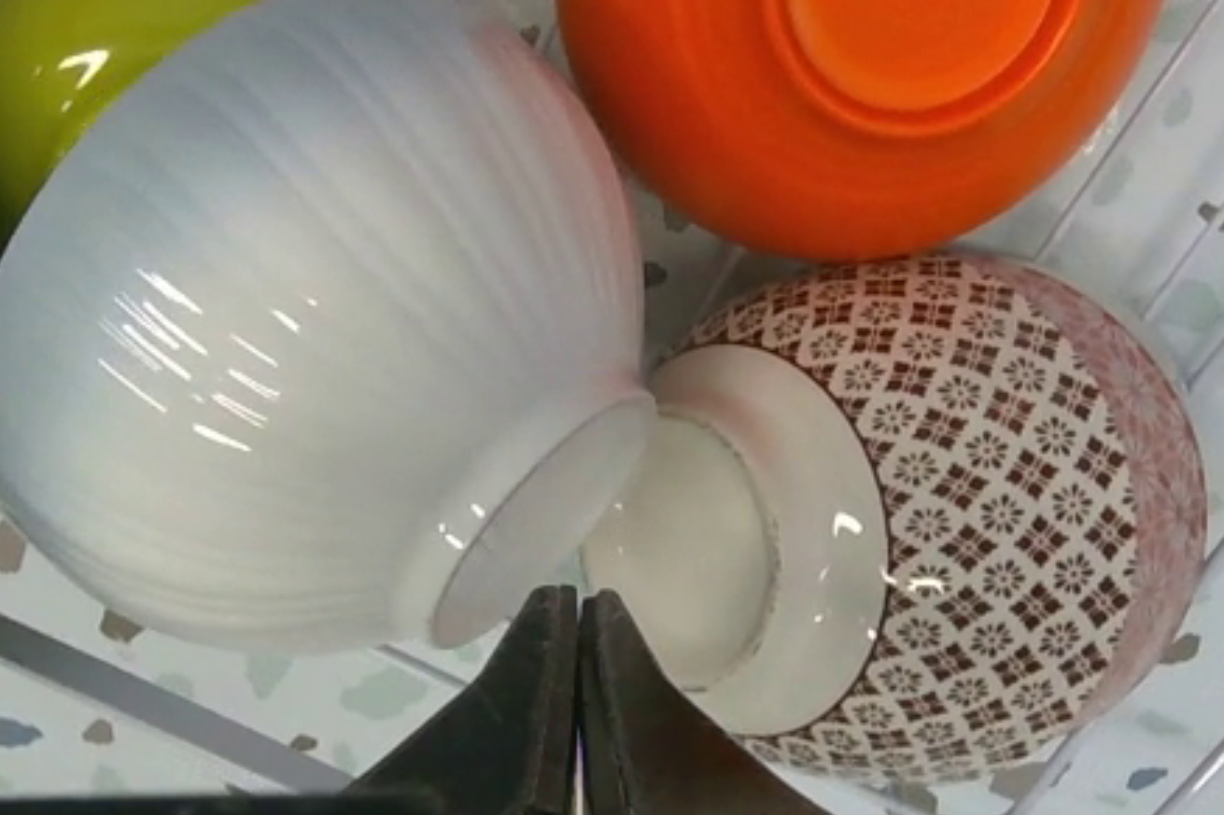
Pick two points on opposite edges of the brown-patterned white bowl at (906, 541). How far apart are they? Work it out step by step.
Real span ≈ 10.0 cm
Edges: (714, 318), (1104, 708)
Span in the image = √((1104 − 714)² + (708 − 318)²) = 552 px
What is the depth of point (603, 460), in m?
0.171
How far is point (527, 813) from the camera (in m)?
0.074
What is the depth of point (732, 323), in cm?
21.0
